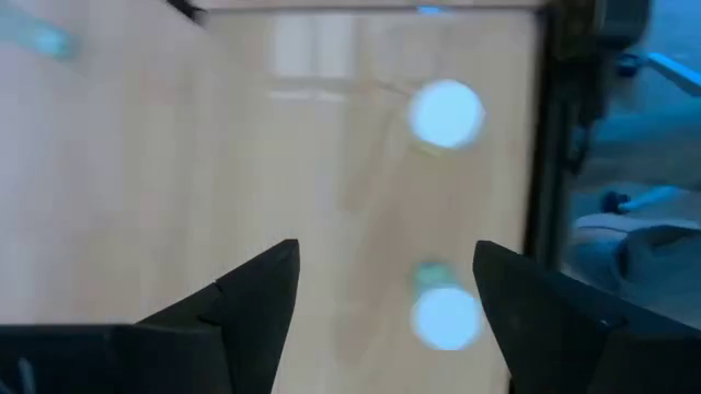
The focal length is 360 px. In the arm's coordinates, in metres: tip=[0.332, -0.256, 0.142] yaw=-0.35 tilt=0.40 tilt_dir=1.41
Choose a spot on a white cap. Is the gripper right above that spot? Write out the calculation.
White cap: pixel (446, 312)
Spot straight below the gripper: (385, 240)
Error right in the picture ≈ 0.025 m
Error up in the picture ≈ -0.025 m
Picture right, in the arm's axes = (cos(yaw), sin(yaw)) = (cos(-0.35), sin(-0.35)) = (0.939, -0.343)
Picture up, in the arm's axes = (-sin(yaw), cos(yaw)) = (0.343, 0.939)
Move = error right × picture right + error up × picture up = 0.025 × (0.939, -0.343) + (-0.025) × (0.343, 0.939) = (0.015, -0.032) m
New position = tip + move = (0.332, -0.256) + (0.015, -0.032) = (0.347, -0.288) m
Distance to move = √(0.015² + (-0.032)²) = 0.035 m
Lined up (within 0.02 m)? 0.035 ≥ 0.02, so no
